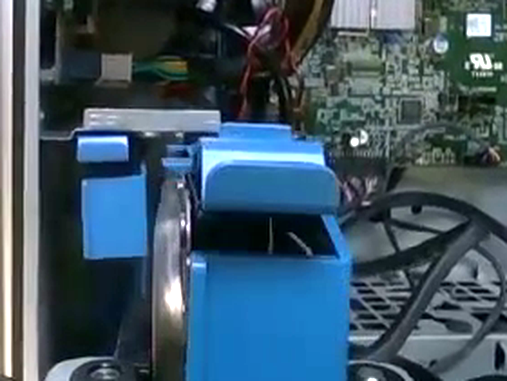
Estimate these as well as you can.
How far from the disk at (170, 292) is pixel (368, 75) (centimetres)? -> 28.4
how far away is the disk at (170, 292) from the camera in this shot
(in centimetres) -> 11.5
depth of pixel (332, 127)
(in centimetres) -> 38.0
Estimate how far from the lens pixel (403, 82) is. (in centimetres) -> 38.4
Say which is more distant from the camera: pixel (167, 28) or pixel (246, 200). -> pixel (167, 28)
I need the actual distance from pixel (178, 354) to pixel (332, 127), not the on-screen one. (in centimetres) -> 27.8
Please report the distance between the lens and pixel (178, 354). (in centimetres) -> 11.3
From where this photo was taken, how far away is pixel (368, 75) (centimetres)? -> 38.0
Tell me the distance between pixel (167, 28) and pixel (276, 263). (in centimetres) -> 25.6
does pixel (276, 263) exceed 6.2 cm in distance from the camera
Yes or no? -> yes
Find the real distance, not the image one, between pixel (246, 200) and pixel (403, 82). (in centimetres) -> 28.8
